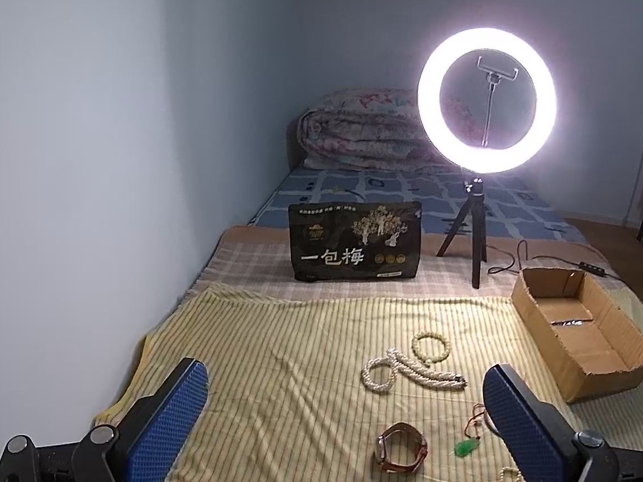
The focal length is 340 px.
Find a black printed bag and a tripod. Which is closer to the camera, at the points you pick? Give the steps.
Black printed bag: pixel (355, 242), depth ≈ 61.4 cm
Tripod: pixel (487, 111), depth ≈ 51.3 cm
Depths: 51.3 < 61.4
Answer: tripod
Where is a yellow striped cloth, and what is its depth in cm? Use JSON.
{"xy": [285, 362], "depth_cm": 45.9}
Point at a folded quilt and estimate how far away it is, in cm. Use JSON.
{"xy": [363, 131], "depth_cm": 126.1}
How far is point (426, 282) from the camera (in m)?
0.64
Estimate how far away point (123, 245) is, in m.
0.42
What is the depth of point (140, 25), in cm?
34.8
